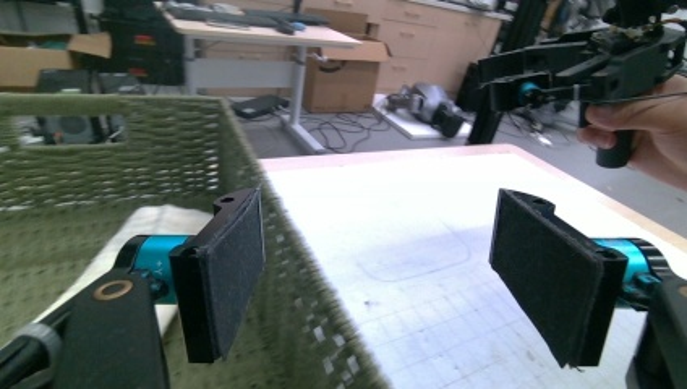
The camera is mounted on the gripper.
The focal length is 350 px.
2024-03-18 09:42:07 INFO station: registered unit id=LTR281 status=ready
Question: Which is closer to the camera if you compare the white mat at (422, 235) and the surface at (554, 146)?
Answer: The white mat at (422, 235).

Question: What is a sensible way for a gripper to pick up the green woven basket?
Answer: Pinch its rim or hold it by the handle opening, and lift gently so it stays level and nothing spills out.

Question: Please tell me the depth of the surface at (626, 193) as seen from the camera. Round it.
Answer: Approx. 2.3m.

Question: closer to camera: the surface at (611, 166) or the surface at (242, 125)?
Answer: The surface at (611, 166).

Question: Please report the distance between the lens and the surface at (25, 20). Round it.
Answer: Approx. 2.3m.

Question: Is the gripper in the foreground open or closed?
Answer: The gripper is open, with a wide gap between its two black pads.

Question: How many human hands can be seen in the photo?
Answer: One human hand is visible, at the right edge.

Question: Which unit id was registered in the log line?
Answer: LTR281

